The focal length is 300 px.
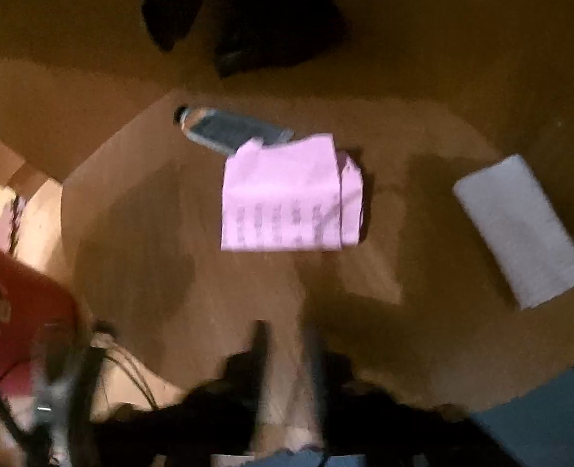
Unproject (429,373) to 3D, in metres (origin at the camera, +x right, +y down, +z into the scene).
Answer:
(0.075, 0.073, 0.135)

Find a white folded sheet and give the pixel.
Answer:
[519,231]

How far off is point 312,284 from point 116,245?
0.627 feet

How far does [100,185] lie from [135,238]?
11.9 centimetres

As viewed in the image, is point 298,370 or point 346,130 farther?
point 346,130

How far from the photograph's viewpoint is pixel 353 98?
0.733ft

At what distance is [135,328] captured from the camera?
0.210 m

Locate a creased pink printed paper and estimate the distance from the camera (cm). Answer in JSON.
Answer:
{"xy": [290, 196], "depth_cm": 17.9}

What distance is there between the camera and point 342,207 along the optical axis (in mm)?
173

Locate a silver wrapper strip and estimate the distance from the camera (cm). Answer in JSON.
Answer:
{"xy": [230, 129], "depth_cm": 25.0}

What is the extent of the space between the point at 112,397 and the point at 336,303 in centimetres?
34.8

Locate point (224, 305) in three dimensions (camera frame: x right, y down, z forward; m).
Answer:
(-0.041, 0.047, 0.191)

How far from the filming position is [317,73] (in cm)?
25.1

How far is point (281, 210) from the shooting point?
181mm

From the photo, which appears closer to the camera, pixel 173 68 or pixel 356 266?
pixel 356 266

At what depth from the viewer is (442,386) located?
12.9 cm

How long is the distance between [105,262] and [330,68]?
0.904 feet

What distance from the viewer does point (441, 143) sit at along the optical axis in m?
0.181

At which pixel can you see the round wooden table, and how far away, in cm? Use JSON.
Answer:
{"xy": [142, 241], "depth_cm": 24.1}

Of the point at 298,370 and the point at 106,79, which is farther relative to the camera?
the point at 106,79

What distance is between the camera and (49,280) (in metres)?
0.369
